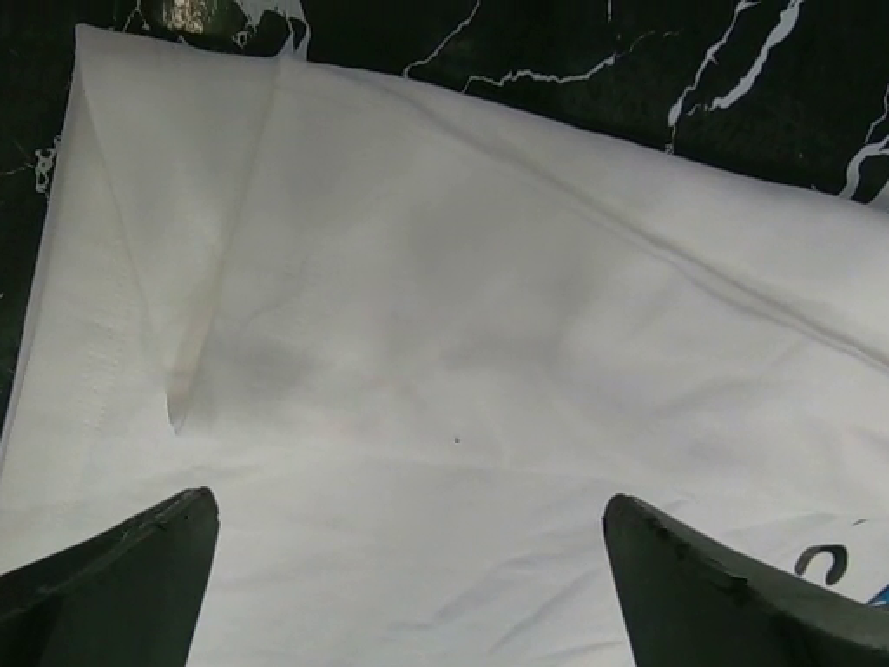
how far left or right do the fingers have to go to be in line with the white cloth seen at 426,320
[m]
right by 0.003 metres
Would a 0.14 metres advance of the TCP along its approach vector fall short of the white cloth seen at 426,320? Write 1 for yes and 0 for no.
0
